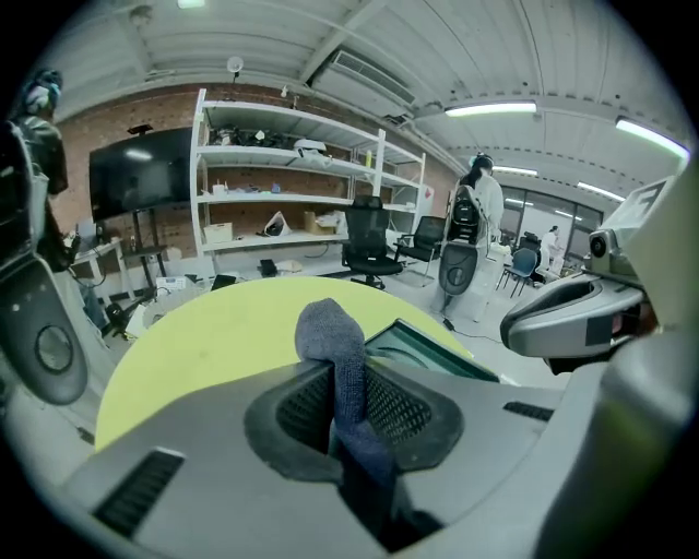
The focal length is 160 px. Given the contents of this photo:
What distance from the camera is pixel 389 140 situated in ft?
8.727

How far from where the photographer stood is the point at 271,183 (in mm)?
1930

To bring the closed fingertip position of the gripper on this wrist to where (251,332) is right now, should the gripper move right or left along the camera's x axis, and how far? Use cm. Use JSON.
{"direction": "left", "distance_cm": 19.1}

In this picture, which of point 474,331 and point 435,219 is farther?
point 435,219

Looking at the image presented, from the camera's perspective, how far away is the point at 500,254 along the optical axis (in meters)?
1.283

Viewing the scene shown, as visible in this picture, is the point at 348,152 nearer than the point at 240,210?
No

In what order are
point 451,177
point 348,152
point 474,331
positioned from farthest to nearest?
point 451,177, point 348,152, point 474,331

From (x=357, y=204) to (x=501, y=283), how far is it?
3.356 metres

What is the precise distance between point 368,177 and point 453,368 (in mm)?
2492

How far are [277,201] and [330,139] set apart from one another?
1140 millimetres

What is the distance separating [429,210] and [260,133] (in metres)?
3.079

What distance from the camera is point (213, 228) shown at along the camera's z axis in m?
1.264

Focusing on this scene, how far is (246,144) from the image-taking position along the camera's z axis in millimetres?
1172

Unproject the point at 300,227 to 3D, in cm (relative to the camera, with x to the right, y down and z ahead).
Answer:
(-69.4, -71.5, 237.3)

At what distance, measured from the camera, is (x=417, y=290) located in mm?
2224

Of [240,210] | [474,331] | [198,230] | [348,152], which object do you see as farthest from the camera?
[348,152]

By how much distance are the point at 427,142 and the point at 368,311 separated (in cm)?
415.1

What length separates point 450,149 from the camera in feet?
11.526

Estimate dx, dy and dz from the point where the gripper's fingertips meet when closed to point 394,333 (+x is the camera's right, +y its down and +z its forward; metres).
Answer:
(0.050, 0.018, 0.084)

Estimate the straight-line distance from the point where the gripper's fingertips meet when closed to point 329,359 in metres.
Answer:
0.027

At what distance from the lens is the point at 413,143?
2.998 metres

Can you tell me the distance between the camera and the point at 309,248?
2577 mm

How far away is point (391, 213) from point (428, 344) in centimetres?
352.1

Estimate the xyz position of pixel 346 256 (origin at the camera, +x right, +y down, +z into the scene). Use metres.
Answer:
(-0.008, -0.209, 1.760)

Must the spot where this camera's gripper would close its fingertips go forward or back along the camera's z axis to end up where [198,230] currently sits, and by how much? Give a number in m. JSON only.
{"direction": "forward", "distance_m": 1.041}

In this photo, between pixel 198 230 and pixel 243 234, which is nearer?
pixel 198 230

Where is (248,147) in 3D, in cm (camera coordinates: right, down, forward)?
(-87.8, -113.6, 112.7)
